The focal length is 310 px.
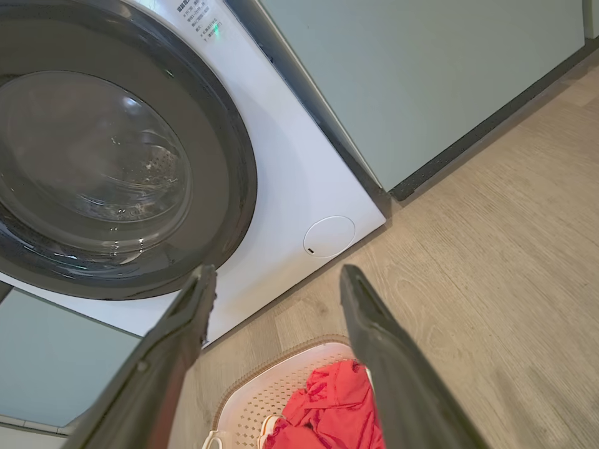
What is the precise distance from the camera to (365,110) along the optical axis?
0.515 metres

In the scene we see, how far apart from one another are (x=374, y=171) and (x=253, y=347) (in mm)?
480

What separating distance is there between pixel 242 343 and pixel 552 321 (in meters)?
0.600

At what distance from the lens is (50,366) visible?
2.293ft

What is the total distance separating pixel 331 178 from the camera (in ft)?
1.840

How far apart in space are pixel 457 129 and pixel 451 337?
0.368 metres

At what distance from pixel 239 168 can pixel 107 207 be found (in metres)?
0.254

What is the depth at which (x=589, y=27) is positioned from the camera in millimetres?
537

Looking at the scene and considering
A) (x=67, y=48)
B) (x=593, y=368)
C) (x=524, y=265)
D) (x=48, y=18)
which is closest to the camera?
(x=48, y=18)

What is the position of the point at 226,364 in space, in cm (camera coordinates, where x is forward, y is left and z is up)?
(74.2, 17.9, -34.4)

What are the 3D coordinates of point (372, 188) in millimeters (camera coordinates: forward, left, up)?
(645, -148, 74)

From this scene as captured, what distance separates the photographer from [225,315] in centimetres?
72.1

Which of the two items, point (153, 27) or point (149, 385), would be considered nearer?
point (149, 385)

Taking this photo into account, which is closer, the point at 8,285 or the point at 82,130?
the point at 82,130

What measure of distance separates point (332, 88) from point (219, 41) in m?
0.181

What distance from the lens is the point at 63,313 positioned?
0.604m

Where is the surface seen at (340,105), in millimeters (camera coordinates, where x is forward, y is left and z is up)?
(498, -65, 192)

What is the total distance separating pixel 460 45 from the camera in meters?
0.495

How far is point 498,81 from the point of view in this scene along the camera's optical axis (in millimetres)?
552

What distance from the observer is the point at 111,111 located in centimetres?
41.4

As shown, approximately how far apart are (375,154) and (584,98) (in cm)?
41.0

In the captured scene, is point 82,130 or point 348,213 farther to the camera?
point 348,213

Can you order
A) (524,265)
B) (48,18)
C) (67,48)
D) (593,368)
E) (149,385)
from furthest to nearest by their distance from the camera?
(524,265) → (593,368) → (67,48) → (48,18) → (149,385)
